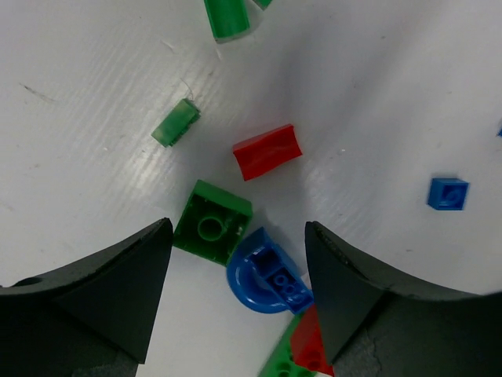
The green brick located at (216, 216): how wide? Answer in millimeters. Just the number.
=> 32
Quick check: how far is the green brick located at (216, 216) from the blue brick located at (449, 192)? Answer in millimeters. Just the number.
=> 125
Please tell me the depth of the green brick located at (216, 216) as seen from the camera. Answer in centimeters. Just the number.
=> 15.0
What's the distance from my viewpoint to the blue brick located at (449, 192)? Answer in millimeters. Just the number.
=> 164
